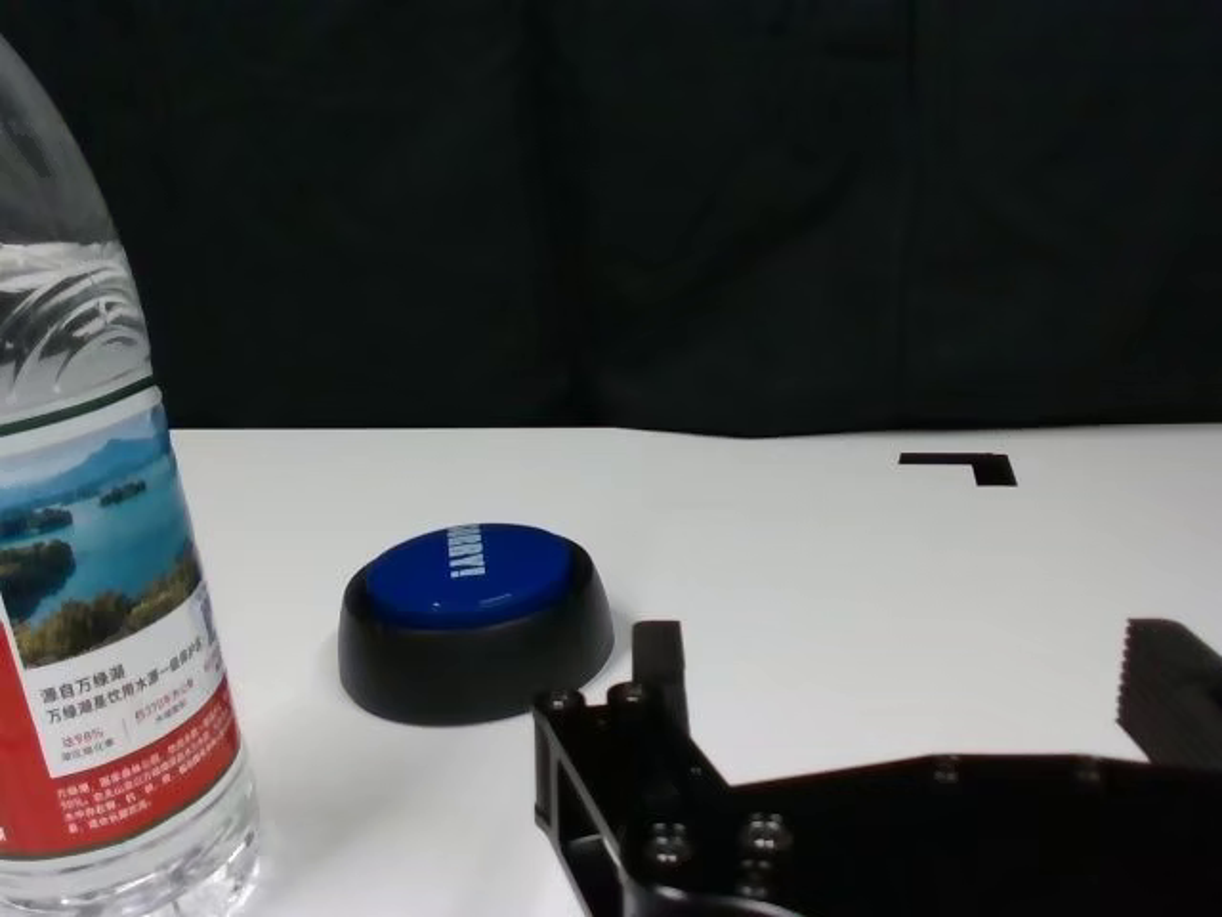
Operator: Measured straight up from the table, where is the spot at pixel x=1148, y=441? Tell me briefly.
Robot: Its height is 0.0 centimetres.
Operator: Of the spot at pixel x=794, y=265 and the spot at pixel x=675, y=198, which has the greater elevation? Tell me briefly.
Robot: It's the spot at pixel x=675, y=198.
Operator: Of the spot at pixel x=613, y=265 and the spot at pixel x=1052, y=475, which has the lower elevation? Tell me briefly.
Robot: It's the spot at pixel x=1052, y=475.
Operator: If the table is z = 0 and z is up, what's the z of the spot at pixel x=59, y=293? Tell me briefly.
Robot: Its height is 14.5 centimetres.
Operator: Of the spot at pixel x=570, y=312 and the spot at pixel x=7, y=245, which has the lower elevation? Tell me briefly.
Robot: The spot at pixel x=570, y=312 is lower.
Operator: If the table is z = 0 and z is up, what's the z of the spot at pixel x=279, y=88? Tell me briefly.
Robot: It's 17.7 centimetres up.
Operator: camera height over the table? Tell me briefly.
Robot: The camera is at 17.7 centimetres.
